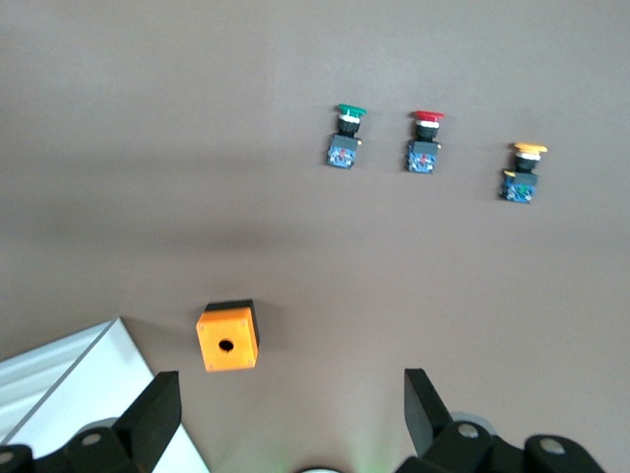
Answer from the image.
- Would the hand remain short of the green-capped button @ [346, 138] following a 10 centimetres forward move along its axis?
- yep
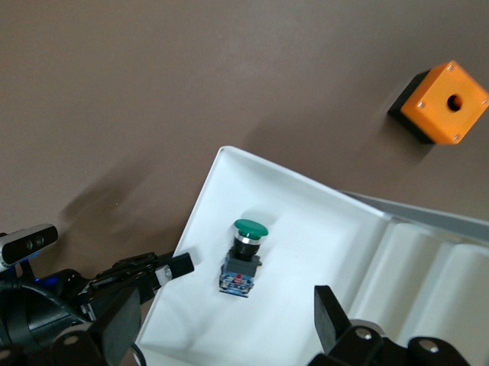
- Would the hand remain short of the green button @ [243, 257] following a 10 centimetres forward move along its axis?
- yep
